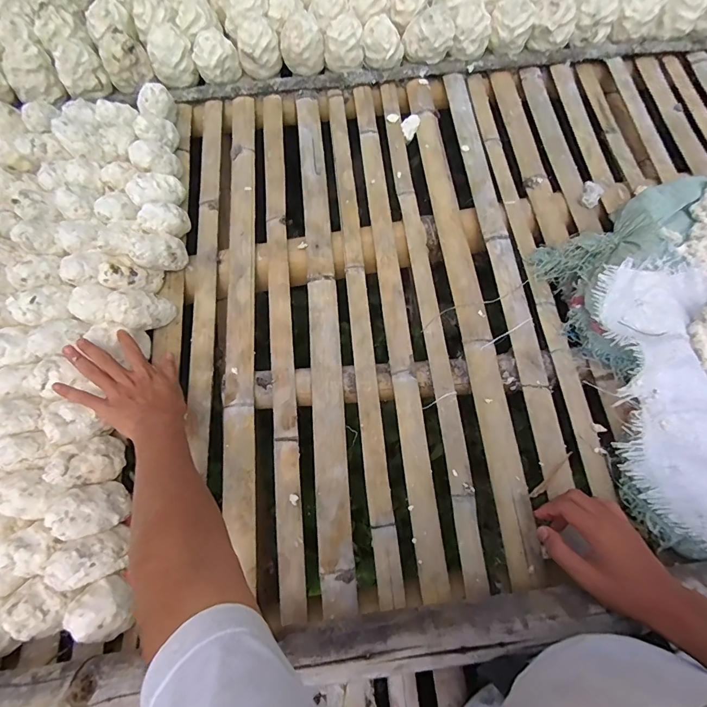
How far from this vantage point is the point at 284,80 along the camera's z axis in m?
0.816

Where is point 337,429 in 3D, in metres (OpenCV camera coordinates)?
(-0.023, 0.109, 0.574)

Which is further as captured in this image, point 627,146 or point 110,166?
point 627,146

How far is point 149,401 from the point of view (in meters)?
0.512

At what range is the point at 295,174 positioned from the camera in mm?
749

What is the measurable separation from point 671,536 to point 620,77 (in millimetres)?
885

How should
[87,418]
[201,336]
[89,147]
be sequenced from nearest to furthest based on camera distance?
[87,418] < [201,336] < [89,147]

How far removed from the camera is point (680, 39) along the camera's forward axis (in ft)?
2.782

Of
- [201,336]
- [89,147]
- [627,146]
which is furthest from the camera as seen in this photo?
[627,146]

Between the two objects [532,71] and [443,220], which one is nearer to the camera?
[443,220]

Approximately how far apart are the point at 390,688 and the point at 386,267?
0.568 metres

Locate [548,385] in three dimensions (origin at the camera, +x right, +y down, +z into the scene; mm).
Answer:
(290, 47, 600)

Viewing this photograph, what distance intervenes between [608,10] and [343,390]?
0.925 metres

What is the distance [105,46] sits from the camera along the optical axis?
0.738 m

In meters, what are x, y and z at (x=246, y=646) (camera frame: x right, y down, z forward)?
(-0.061, 0.167, 0.229)

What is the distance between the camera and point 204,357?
0.624 metres

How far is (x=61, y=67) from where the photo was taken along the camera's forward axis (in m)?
0.747

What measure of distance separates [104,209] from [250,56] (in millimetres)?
417

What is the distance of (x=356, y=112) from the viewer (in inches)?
31.97

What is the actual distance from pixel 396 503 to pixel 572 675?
0.254 meters

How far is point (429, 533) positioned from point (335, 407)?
8.26 inches

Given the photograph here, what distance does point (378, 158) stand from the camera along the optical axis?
0.763 metres

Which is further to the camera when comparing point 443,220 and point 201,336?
point 443,220
